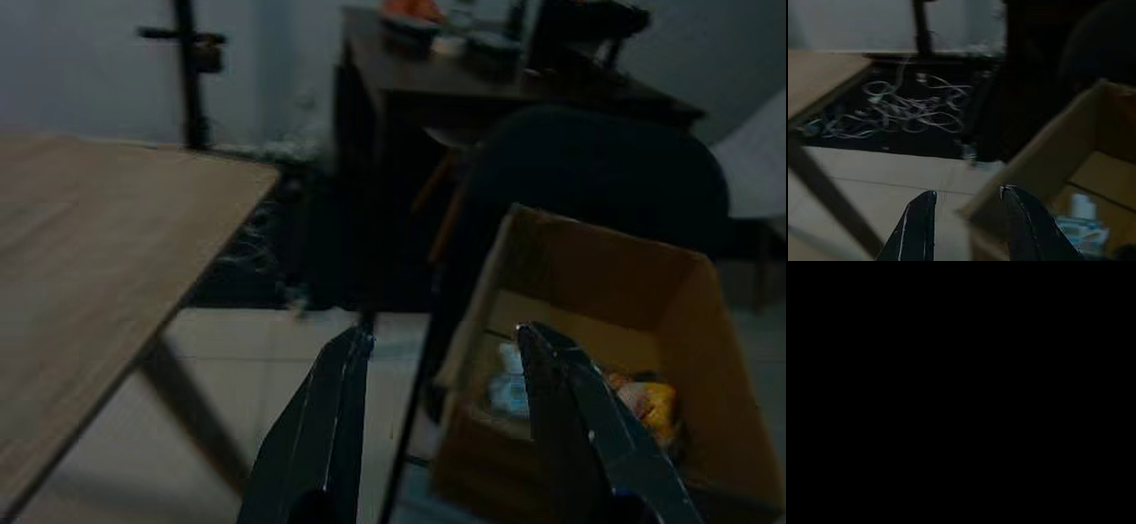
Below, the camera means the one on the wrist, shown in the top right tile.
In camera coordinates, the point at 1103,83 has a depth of 68.4 cm.
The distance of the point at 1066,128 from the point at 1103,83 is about 14.5 cm.
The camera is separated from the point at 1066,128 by 61.1 cm.
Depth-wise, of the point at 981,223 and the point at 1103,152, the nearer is the point at 981,223.
